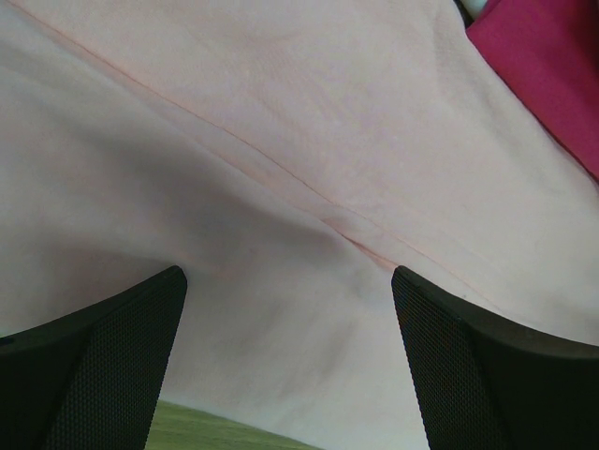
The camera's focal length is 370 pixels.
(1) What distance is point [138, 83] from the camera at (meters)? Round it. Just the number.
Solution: 0.13
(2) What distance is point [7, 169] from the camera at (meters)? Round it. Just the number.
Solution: 0.12
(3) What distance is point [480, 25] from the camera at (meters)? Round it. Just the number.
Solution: 0.16
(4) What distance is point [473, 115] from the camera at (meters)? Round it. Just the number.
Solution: 0.20
